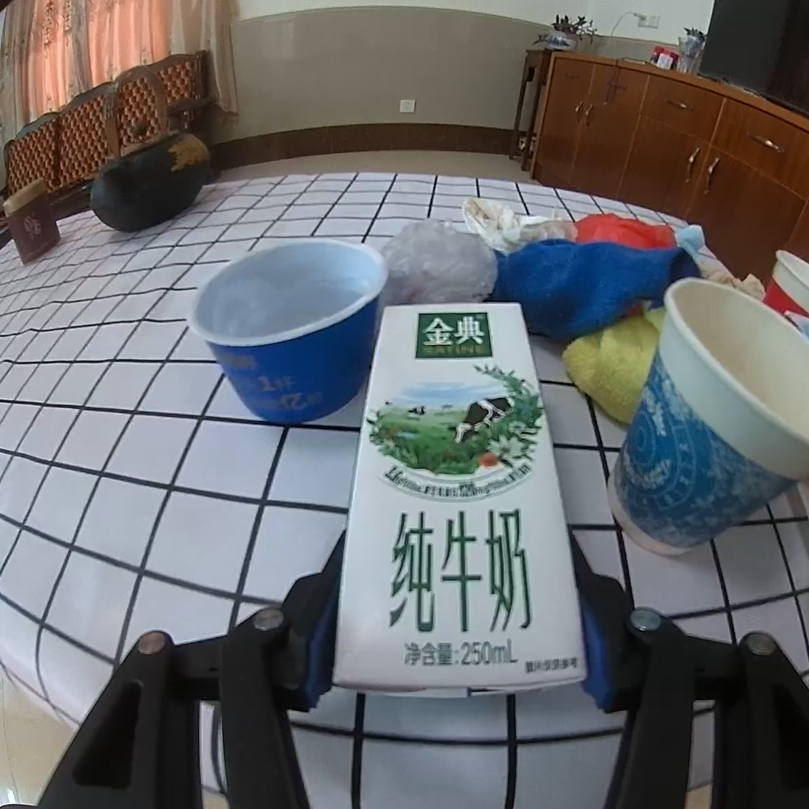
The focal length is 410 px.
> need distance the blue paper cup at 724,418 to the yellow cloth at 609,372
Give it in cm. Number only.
8.7
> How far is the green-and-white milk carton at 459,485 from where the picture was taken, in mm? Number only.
100
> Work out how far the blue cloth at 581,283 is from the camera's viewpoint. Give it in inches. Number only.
6.8
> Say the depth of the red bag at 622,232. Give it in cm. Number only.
22.0
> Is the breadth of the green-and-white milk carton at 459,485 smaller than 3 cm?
No.
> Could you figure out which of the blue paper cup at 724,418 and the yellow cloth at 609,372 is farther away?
yellow cloth
